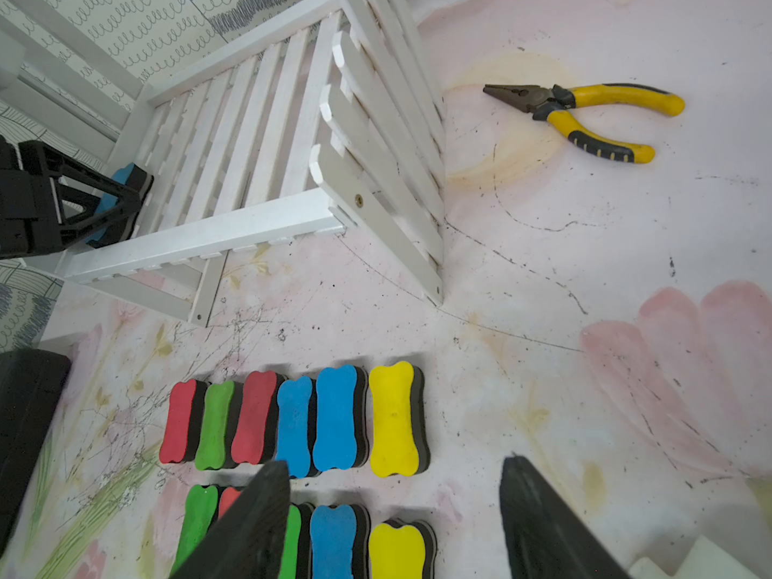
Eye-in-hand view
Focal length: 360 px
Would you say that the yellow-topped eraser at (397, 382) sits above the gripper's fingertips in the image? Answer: yes
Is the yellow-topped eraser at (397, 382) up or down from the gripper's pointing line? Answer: down
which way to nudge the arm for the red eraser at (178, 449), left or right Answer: left
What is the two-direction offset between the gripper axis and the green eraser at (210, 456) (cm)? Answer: left 16.1cm, then down 19.2cm
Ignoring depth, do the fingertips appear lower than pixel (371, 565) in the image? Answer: no
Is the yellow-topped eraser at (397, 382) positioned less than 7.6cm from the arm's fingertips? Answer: no
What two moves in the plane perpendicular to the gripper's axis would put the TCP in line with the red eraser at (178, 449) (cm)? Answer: left 20.2cm, then down 20.5cm
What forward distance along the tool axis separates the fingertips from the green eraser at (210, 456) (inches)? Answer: 6.1in
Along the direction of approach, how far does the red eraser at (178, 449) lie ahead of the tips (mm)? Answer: 171mm
